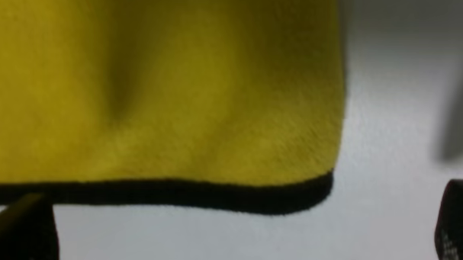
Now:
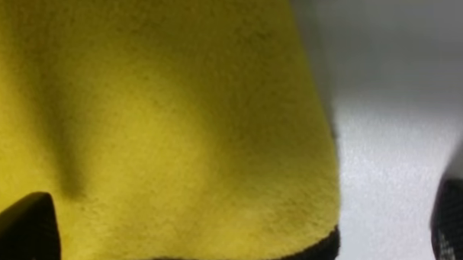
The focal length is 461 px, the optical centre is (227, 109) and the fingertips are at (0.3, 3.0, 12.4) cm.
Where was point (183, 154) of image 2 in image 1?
[213, 86]
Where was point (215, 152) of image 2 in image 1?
[243, 86]
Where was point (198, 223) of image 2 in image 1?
[214, 148]
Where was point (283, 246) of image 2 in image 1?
[287, 175]
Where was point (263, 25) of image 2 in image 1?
out of view
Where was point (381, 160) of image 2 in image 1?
[380, 120]
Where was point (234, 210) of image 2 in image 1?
[251, 138]
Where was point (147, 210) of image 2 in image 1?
[168, 134]
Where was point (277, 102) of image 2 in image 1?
[307, 47]
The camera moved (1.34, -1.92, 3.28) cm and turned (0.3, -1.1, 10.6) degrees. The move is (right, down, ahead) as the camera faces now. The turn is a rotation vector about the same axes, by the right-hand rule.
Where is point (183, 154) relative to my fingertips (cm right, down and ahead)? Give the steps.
In image 1: (213, 86)
Lens distortion: small
With the camera's turn undone = (213, 86) rotated by (-0.3, 1.1, -10.6) degrees = (218, 91)
Disparity in y = 91 - 154 = -63 px
Pixels from centre = 91 - 109 = -18 px
Depth = (focal length * move down - pixels from centre * move ahead) / disparity = (461 * (-1.92) - (-18) * 3.28) / (-63) = (-885.12 - (-59.04)) / (-63) = -826.08 / (-63) = 13.1 cm
Right of the camera = (x - centre x) * depth / focal length = (183 - 227) * 13.1 / 461 = -1.3 cm
Down from the camera = (y - centre y) * depth / focal length = (154 - 109) * 13.1 / 461 = 1.3 cm
Offset = (right, down, depth) - fingertips = (-1.3, 1.3, 13.1) - (0.3, 3.0, 12.4) = (-1.6, -1.7, 0.7) cm
Between the fingers? maybe
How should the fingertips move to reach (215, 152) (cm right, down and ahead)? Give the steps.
In image 1: (243, 86)
Lens distortion: small
With the camera's turn undone = (243, 86) rotated by (-0.3, 1.1, -10.6) degrees = (248, 85)
Disparity in y = 85 - 152 = -67 px
Pixels from centre = 85 - 109 = -24 px
Depth = (focal length * move down - pixels from centre * move ahead) / disparity = (461 * (-1.92) - (-24) * 3.28) / (-67) = (-885.12 - (-78.72)) / (-67) = -806.4 / (-67) = 12.0 cm
Right of the camera = (x - centre x) * depth / focal length = (215 - 227) * 12.0 / 461 = -0.3 cm
Down from the camera = (y - centre y) * depth / focal length = (152 - 109) * 12.0 / 461 = 1.1 cm
Offset = (right, down, depth) - fingertips = (-0.3, 1.1, 12.0) - (0.3, 3.0, 12.4) = (-0.6, -1.9, -0.4) cm
Between the fingers? no
